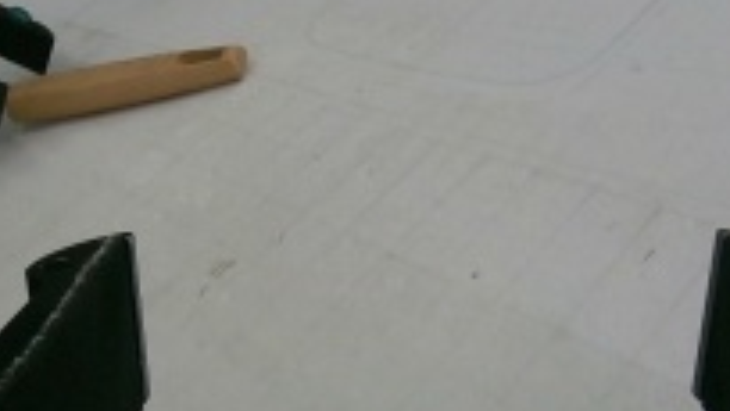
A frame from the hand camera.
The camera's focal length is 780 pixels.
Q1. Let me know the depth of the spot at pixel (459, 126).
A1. 26.5cm

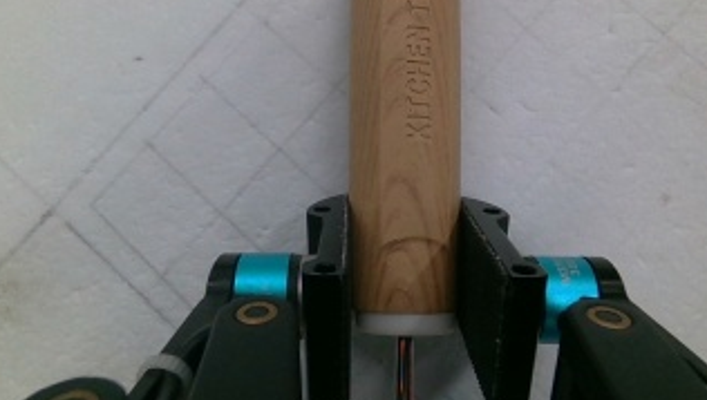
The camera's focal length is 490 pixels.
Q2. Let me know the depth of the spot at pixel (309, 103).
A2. 11.4cm

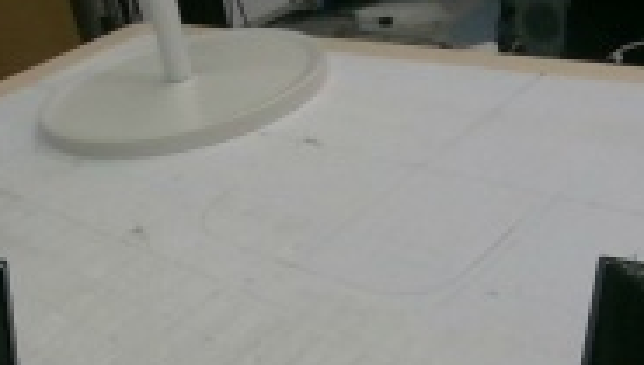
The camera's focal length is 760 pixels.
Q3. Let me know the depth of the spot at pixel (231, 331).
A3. 29.6cm

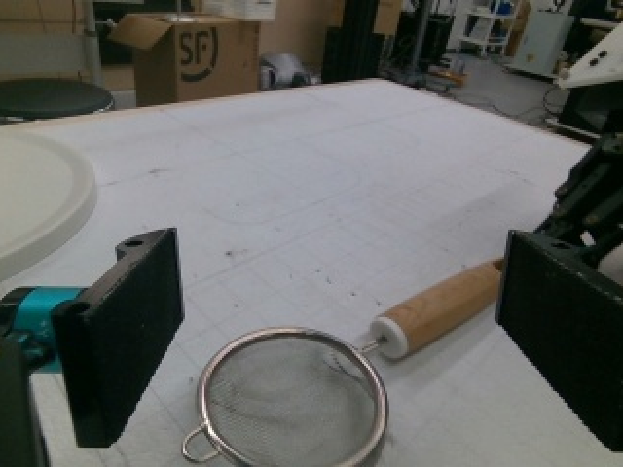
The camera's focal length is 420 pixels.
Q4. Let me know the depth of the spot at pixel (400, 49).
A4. 346.5cm

